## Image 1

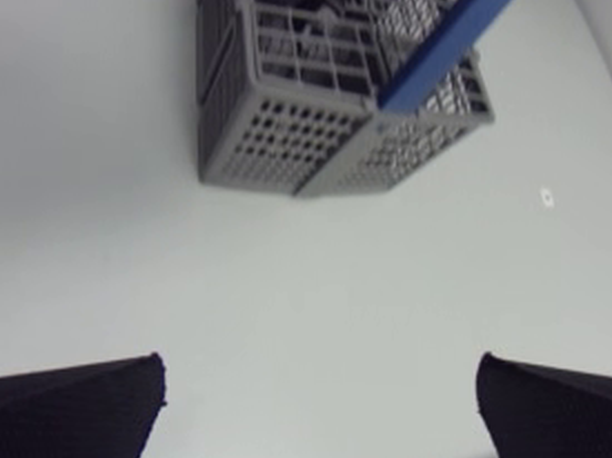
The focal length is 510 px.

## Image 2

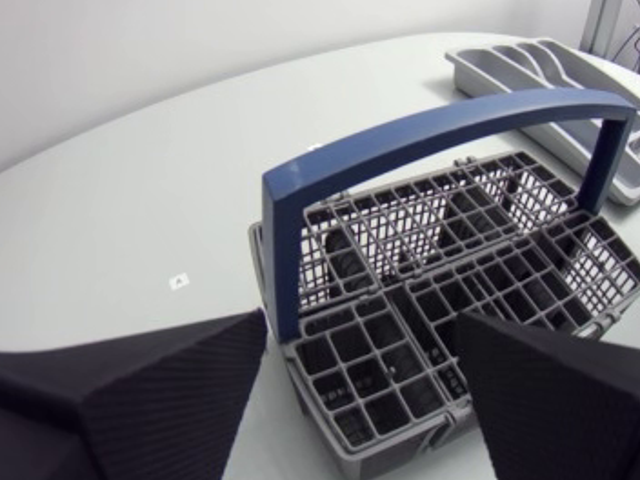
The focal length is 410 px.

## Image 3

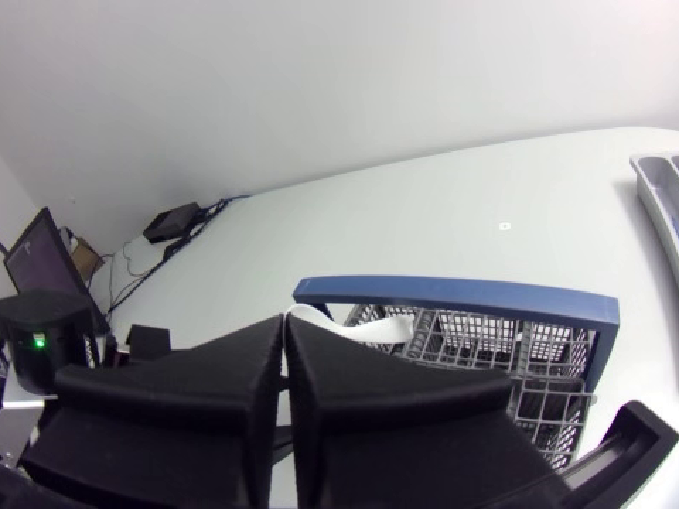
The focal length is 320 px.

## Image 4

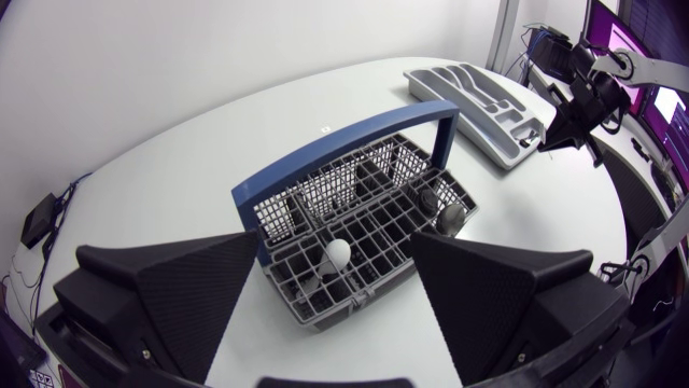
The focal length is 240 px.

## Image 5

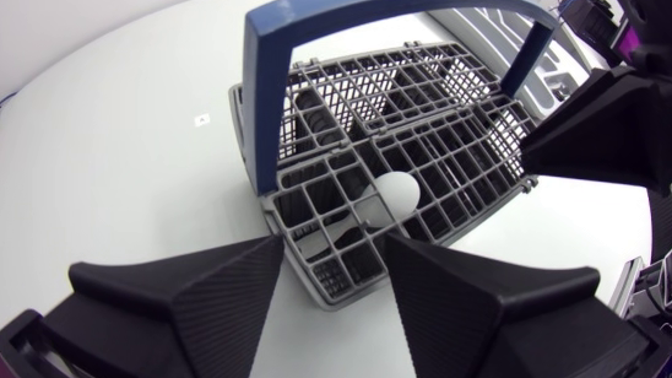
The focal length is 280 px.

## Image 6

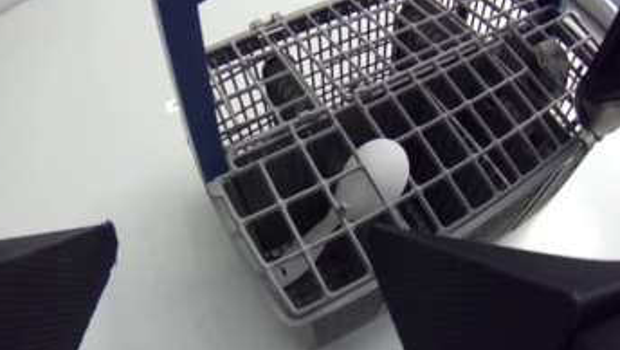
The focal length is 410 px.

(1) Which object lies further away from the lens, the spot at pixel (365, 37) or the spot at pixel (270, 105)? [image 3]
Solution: The spot at pixel (270, 105).
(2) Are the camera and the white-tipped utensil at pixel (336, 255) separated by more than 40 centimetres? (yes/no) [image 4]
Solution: No.
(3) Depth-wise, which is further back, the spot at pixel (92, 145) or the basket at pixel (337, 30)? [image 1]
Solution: The spot at pixel (92, 145).
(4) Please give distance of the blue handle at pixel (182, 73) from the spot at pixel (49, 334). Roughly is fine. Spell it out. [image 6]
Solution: Eight centimetres.
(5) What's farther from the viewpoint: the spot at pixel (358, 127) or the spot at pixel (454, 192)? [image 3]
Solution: The spot at pixel (358, 127).
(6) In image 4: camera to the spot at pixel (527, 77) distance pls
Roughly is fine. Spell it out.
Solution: One hundred two centimetres.
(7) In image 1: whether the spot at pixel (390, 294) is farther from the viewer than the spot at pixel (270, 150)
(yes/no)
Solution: Yes.
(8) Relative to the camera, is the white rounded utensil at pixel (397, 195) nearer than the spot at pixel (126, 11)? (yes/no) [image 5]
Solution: Yes.
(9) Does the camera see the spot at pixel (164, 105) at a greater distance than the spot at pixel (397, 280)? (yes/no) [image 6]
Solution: Yes.
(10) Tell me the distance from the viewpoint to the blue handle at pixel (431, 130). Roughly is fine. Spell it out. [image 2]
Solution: Fourteen centimetres.
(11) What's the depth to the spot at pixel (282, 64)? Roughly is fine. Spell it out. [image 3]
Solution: Sixty-one centimetres.
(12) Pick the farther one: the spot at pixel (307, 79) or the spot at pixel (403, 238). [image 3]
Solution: The spot at pixel (307, 79).
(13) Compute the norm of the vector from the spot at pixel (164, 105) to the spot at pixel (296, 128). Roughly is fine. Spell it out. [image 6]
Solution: Twenty-two centimetres.
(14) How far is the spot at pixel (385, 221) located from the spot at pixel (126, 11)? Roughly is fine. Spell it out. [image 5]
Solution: Sixty-four centimetres.
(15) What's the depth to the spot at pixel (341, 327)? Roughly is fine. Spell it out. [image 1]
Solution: Thirty-three centimetres.
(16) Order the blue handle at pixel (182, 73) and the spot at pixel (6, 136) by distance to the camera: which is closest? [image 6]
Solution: The blue handle at pixel (182, 73).
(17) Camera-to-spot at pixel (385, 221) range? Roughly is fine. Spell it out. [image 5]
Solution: Fourteen centimetres.
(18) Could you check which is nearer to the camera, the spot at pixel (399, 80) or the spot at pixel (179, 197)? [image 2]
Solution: The spot at pixel (179, 197).
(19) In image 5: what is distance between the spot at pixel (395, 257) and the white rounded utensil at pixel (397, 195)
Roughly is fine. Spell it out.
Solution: Five centimetres.
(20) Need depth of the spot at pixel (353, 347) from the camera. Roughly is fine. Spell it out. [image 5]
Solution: Twenty-one centimetres.
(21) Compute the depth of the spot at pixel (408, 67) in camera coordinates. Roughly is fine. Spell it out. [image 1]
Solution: Twenty-two centimetres.
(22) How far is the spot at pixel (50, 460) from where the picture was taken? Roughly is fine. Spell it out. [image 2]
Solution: Four centimetres.
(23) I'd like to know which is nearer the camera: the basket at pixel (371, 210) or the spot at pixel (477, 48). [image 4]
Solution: The basket at pixel (371, 210).
